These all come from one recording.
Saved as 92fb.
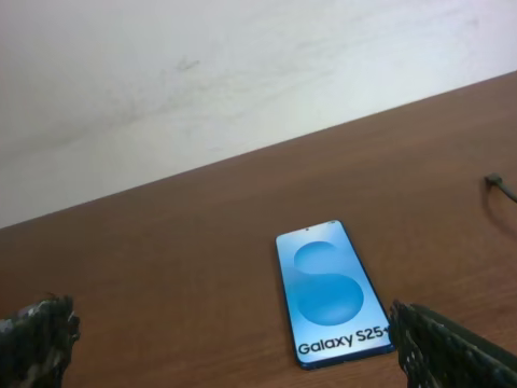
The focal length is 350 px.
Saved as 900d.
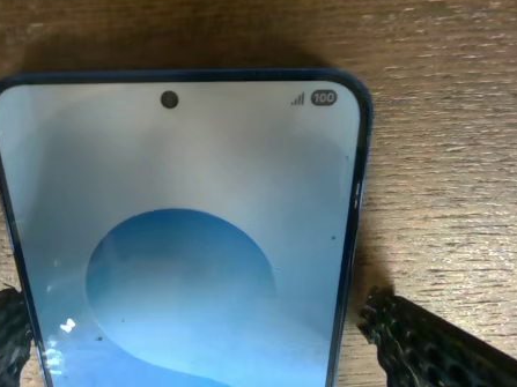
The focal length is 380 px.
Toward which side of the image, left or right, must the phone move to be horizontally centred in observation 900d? right
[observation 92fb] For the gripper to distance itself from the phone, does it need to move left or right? left
